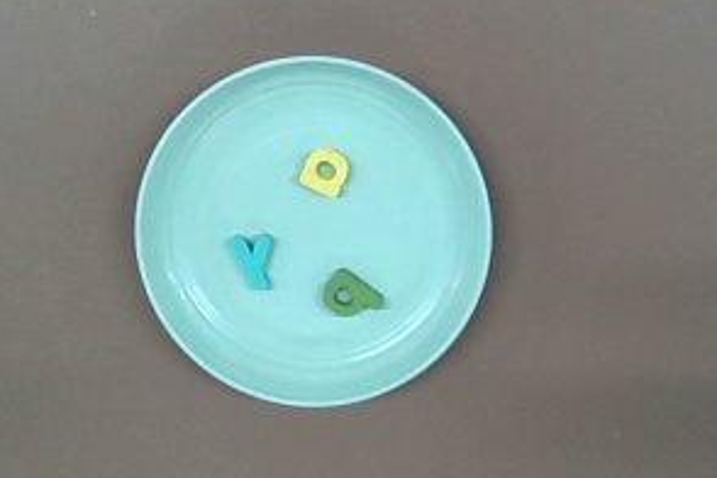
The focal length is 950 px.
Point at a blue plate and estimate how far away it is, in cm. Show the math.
Location: (306, 340)
Edges: (137, 231), (491, 231)
Apparent size = 491 − 137 = 354 px
True size ≈ 19.8 cm
Depth = focal length × true size ÷ apparent size = 950 × 19.8 ÷ 354 = 53.1 cm
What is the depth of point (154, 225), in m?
0.53
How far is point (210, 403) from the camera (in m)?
0.57
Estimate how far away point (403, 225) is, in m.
0.54
